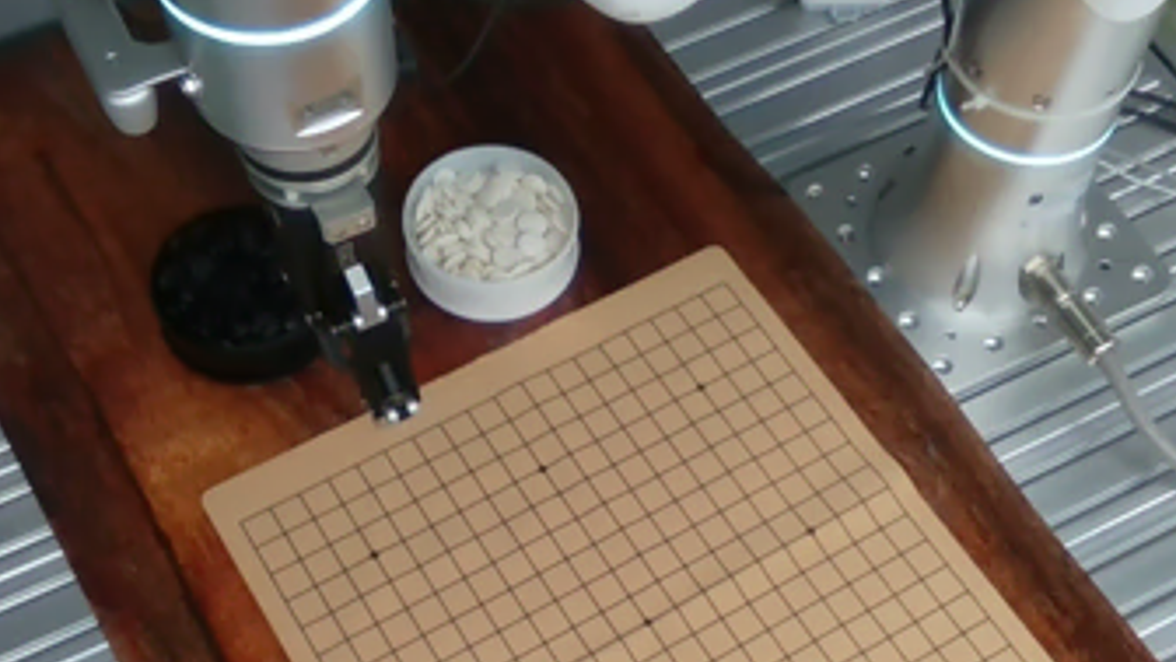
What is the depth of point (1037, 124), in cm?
104.4
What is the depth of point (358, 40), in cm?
70.6
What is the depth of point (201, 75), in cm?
71.2
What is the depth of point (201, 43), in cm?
69.1
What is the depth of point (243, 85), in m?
0.703
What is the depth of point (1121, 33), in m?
0.979
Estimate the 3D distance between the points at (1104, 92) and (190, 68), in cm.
59.4
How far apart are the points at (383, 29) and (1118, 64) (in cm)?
51.0
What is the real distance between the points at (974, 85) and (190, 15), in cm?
56.1
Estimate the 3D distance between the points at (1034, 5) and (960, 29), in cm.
8.0
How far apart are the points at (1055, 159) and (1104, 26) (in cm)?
11.8
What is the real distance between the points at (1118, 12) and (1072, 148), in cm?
12.2
